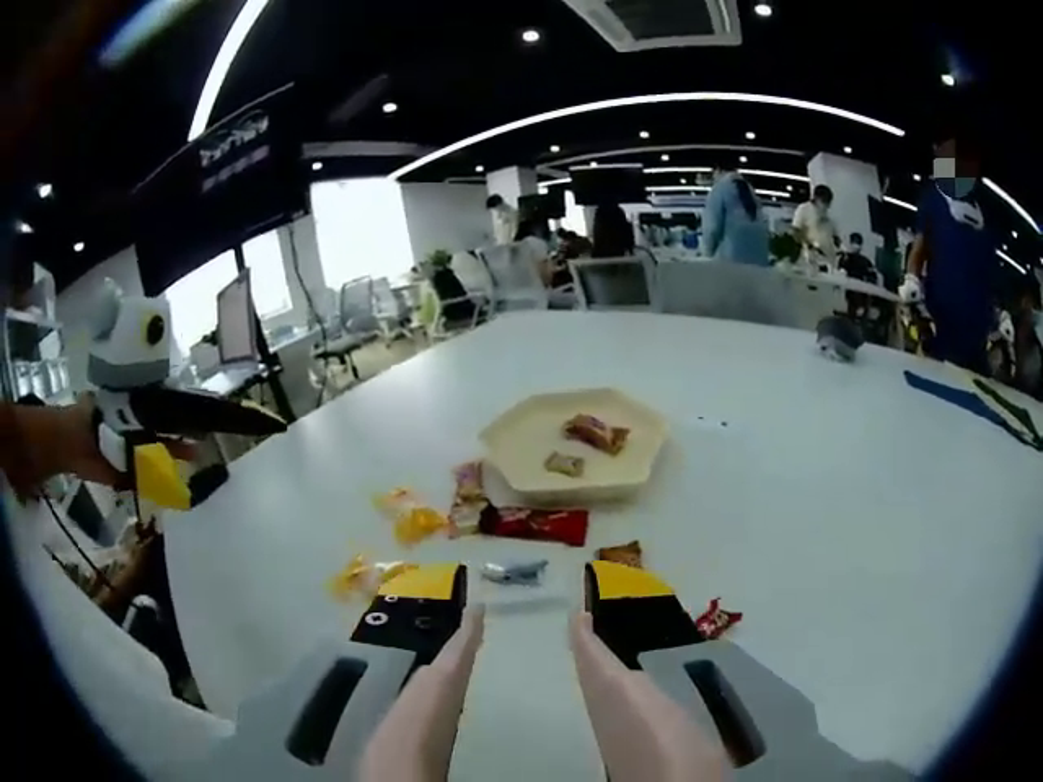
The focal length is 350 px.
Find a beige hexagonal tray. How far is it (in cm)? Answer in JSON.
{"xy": [523, 435], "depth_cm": 43.3}
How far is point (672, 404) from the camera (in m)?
0.466
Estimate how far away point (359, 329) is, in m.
2.592
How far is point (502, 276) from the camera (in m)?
2.202
